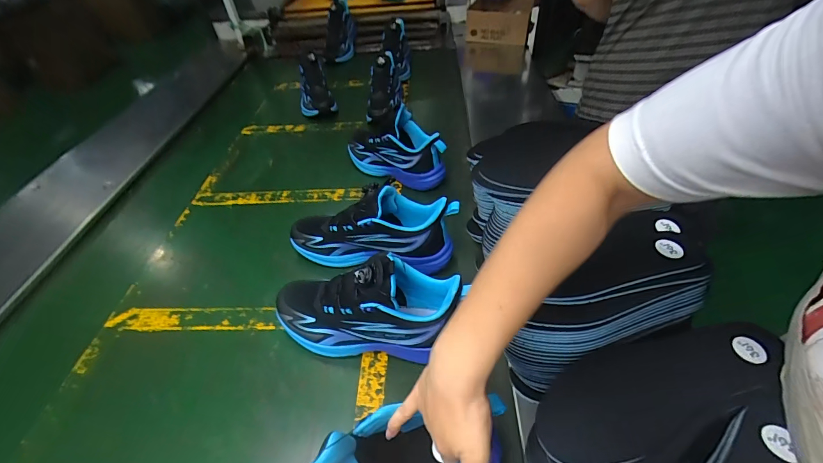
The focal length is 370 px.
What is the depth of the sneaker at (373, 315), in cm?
48.7
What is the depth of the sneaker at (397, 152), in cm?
77.5
